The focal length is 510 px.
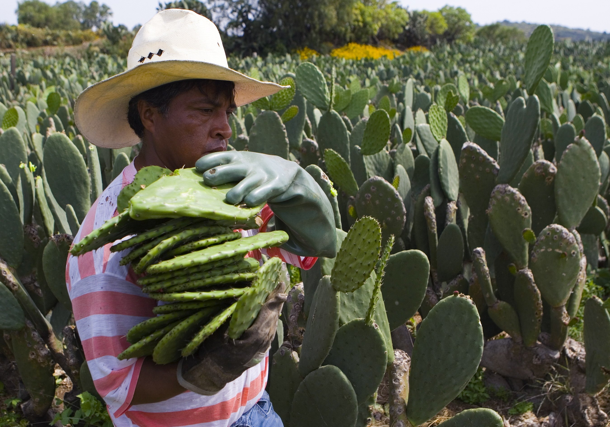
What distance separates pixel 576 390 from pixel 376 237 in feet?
6.05

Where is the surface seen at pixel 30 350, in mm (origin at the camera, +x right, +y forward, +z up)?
(-1202, 2242, -601)

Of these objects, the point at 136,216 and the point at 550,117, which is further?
the point at 550,117

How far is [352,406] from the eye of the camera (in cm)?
165

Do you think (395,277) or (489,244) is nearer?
(395,277)

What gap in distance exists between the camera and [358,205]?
111 inches

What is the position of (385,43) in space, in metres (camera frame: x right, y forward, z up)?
(5.34, 33.84, 11.23)

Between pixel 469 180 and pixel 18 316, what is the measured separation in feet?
7.96

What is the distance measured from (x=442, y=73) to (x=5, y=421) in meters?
9.90

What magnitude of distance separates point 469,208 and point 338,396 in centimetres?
182

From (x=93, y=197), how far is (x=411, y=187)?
78.5 inches

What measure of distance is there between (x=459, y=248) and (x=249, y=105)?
134 inches

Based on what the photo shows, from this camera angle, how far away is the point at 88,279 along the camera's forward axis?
3.53ft

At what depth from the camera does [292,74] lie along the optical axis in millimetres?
6047

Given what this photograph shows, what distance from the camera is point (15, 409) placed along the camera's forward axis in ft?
8.20

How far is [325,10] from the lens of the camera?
28766 millimetres

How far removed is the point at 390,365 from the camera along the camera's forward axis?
191 centimetres

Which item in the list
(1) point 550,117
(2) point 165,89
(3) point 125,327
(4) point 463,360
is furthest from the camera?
(1) point 550,117

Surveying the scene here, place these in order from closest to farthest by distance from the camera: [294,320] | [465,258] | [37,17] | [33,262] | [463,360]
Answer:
[463,360]
[294,320]
[33,262]
[465,258]
[37,17]

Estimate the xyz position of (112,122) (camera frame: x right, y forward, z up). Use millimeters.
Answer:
(-593, 1575, 279)

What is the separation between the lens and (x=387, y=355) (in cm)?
179

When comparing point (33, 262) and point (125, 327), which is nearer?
point (125, 327)

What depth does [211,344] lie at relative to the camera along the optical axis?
3.36 ft
